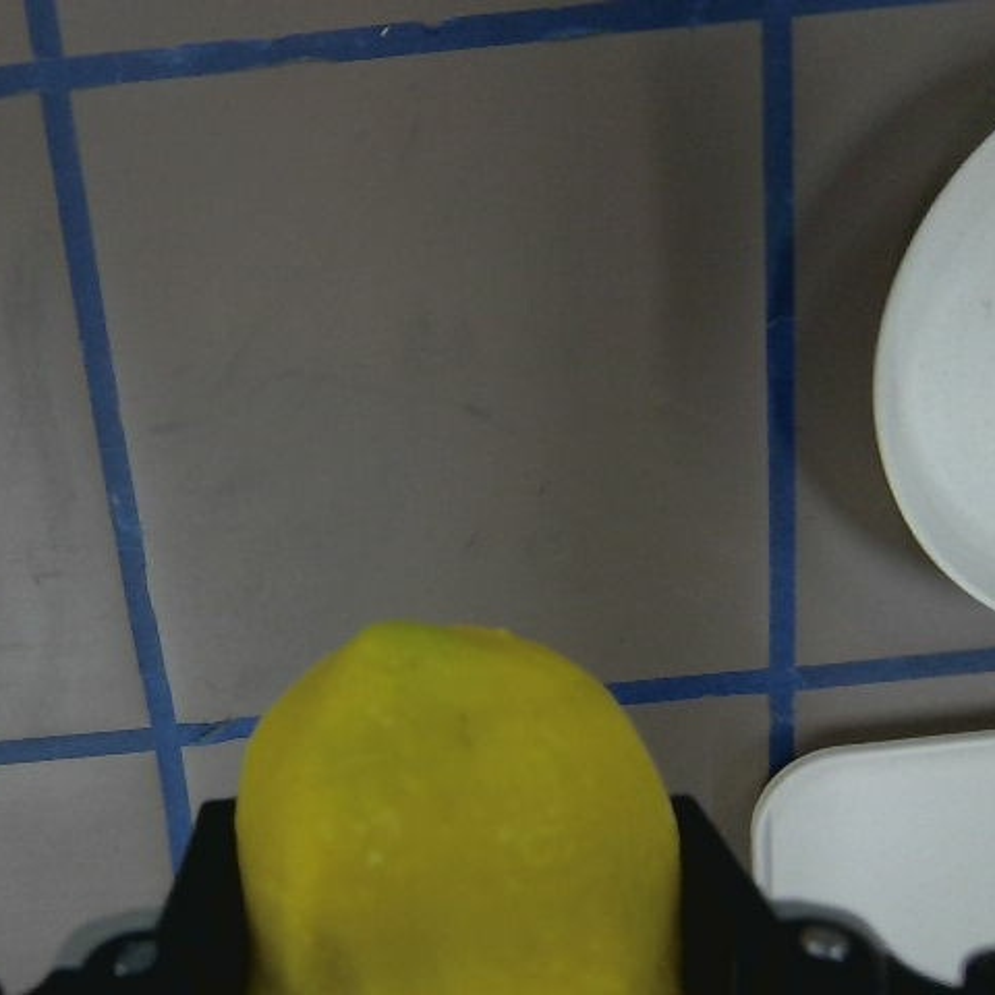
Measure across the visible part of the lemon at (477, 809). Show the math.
Real size ≈ 6.6 cm
Edge pixels: (237, 809), (670, 809)
Apparent size = 670 − 237 = 433 px
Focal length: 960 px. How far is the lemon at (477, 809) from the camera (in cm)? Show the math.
Distance = focal length × real size / apparent size = 960 × 6.6 / 433 = 14.6 cm
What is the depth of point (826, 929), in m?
0.109
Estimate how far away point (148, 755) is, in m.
0.373
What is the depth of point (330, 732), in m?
0.146
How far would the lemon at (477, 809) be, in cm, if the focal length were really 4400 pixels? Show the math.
Distance = focal length × real size / apparent size = 4400 × 6.6 / 433 = 67.1 cm
